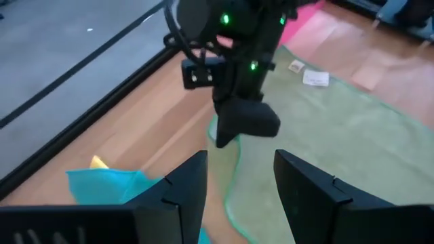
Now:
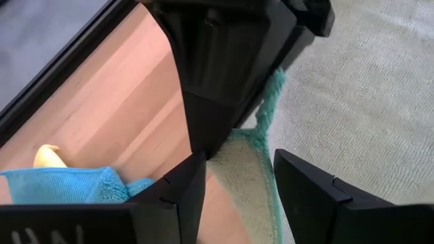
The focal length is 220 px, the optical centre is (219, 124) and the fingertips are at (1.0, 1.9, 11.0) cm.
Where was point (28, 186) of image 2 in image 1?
[84, 181]
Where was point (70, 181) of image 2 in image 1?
[114, 178]
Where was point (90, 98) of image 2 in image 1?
[125, 126]
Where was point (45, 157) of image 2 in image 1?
[96, 162]
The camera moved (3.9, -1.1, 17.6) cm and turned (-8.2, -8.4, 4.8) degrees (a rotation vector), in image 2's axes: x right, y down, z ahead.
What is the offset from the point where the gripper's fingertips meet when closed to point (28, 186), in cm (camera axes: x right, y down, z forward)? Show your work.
In image 1: (84, 181)
Lens distortion: small
With the camera's turn undone = (84, 181) rotated by (8.2, 8.4, -4.8) degrees = (131, 154)
Parallax in x = 131 - 28 = 103 px
Pixels from centre = 131 - 219 = -88 px
Depth = (focal length * move right - pixels from centre * move ahead) / parallax = (220 * 3.9 - (-88) * 17.6) / 103 = (858 - (-1548.8)) / 103 = 2406.8 / 103 = 23.4 cm
Right of the camera ≈ -20.6 cm
Down from the camera ≈ 6.7 cm
From the fingertips = (right, down, depth) - fingertips = (-20.6, 6.7, 23.4) - (1.0, 1.9, 11.0) = (-21.6, 4.8, 12.4) cm
Between the fingers? no
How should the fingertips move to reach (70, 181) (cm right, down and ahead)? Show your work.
In image 1: (114, 178)
Lens distortion: small
With the camera's turn undone = (114, 178) rotated by (8.2, 8.4, -4.8) degrees = (157, 150)
Parallax in x = 157 - 70 = 87 px
Pixels from centre = 157 - 219 = -62 px
Depth = (focal length * move right - pixels from centre * move ahead) / parallax = (220 * 3.9 - (-62) * 17.6) / 87 = (858 - (-1091.2)) / 87 = 1949.2 / 87 = 22.4 cm
Right of the camera ≈ -15.3 cm
Down from the camera ≈ 5.9 cm
From the fingertips = (right, down, depth) - fingertips = (-15.3, 5.9, 22.4) - (1.0, 1.9, 11.0) = (-16.3, 4.0, 11.4) cm
Between the fingers? no
